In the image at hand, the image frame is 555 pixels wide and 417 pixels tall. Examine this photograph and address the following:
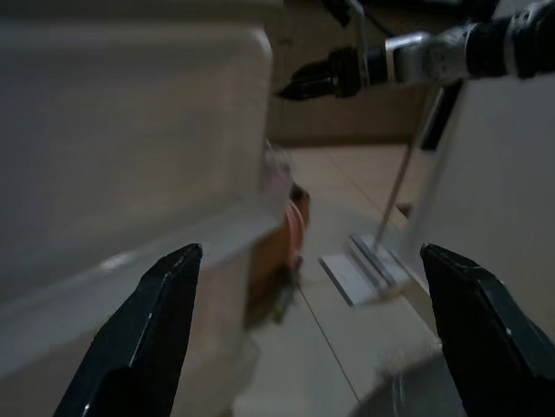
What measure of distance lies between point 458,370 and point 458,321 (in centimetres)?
1.1

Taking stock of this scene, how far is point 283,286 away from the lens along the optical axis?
0.998 metres

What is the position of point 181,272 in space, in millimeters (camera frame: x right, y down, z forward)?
(-24, 16, 95)

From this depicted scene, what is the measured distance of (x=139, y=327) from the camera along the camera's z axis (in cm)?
7.4

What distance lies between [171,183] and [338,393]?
2.489 ft

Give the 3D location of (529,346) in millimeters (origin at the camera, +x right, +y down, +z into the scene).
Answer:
(47, 26, 68)

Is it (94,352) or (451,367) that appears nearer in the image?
(94,352)

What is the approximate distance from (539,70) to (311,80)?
0.792ft

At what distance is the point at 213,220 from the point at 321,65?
0.235 m

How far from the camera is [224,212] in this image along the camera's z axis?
46.5cm

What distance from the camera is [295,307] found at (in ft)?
3.784

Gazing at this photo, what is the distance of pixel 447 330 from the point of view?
0.311 feet

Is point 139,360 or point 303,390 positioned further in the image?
point 303,390

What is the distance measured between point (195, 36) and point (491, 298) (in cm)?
34.6

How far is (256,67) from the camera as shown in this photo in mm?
392

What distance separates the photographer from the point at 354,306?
1.185 metres

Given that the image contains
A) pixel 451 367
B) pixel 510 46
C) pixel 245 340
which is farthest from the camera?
pixel 245 340

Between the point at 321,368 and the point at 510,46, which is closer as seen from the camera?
the point at 510,46

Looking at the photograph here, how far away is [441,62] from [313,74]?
150 millimetres

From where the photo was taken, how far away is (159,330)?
0.078 metres

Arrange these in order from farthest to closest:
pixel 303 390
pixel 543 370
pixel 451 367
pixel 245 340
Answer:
pixel 303 390
pixel 245 340
pixel 451 367
pixel 543 370

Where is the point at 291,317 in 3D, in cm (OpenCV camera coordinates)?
(4.2, 32.6, 111.7)

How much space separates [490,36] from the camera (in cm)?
36.4
